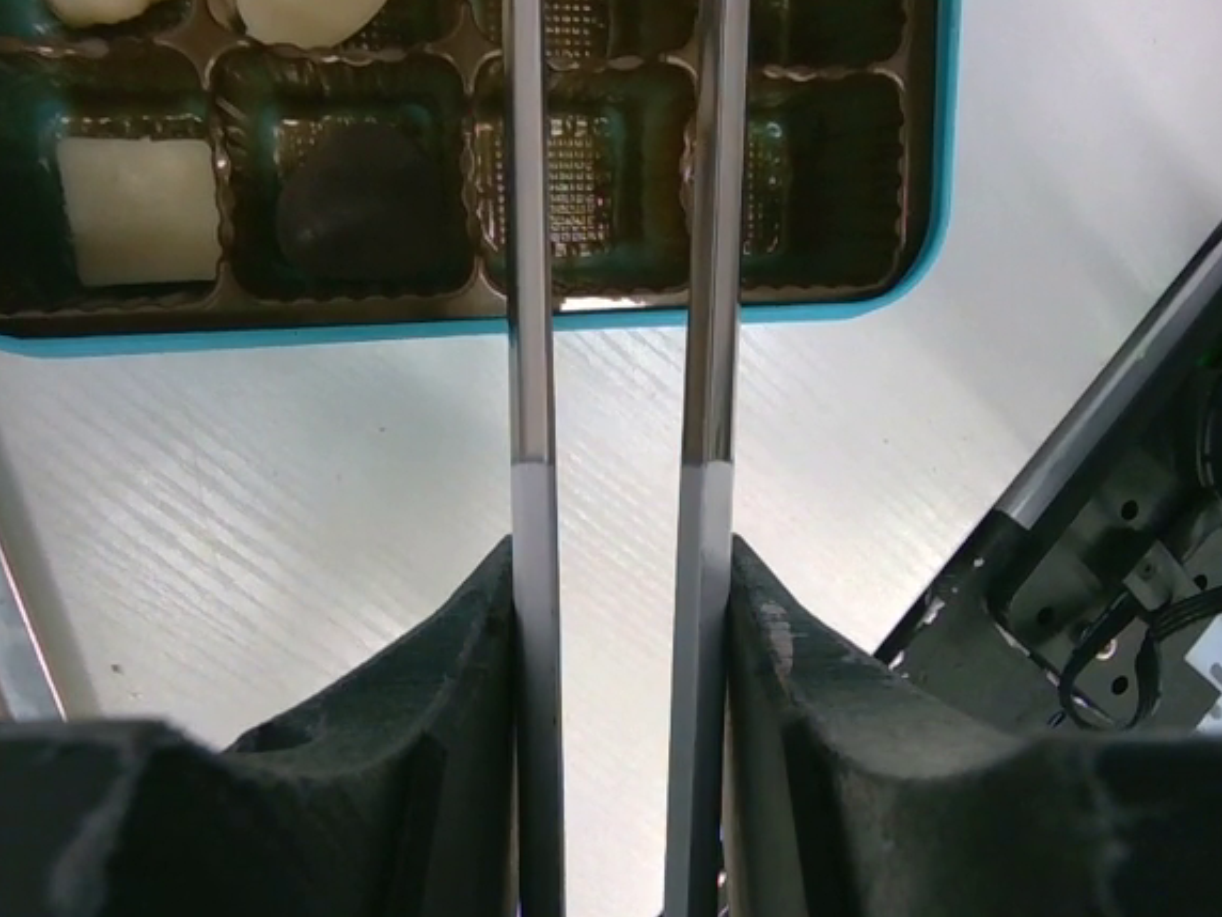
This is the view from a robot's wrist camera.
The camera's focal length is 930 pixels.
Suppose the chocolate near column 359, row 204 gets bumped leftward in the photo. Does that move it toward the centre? No.
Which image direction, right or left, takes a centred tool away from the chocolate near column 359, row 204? Right.
